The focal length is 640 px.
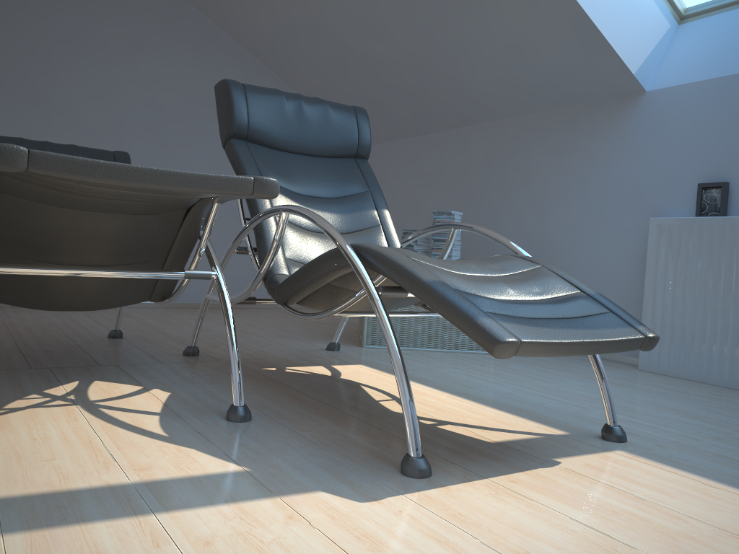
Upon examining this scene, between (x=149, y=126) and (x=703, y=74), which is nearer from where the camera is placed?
(x=703, y=74)

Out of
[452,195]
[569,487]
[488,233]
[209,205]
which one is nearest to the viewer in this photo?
[569,487]

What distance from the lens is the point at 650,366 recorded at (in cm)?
330

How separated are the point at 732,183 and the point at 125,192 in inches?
112

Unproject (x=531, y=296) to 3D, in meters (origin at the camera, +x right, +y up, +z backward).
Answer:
(0.47, -0.06, -1.84)

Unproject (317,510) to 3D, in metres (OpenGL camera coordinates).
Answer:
(-0.10, -0.47, -1.28)

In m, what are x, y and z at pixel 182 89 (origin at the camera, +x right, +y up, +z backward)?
(-1.45, 1.47, -4.99)

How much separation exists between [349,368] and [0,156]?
188 cm

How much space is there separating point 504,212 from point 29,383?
3117mm

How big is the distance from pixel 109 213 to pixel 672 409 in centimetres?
212

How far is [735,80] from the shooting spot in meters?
3.11

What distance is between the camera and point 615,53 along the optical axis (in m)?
3.36

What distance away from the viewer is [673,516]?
1.36 metres

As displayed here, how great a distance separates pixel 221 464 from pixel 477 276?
879mm

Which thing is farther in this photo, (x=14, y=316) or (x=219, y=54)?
(x=219, y=54)

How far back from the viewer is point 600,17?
3261 millimetres

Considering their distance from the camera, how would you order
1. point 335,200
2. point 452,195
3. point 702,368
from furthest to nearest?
point 452,195
point 702,368
point 335,200

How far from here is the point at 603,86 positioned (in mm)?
3636

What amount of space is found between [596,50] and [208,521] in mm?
3145

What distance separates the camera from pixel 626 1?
3.36 m

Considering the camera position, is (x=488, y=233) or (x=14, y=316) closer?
(x=488, y=233)

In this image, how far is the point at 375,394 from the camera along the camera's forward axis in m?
2.37

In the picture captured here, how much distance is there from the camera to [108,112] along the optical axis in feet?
15.4
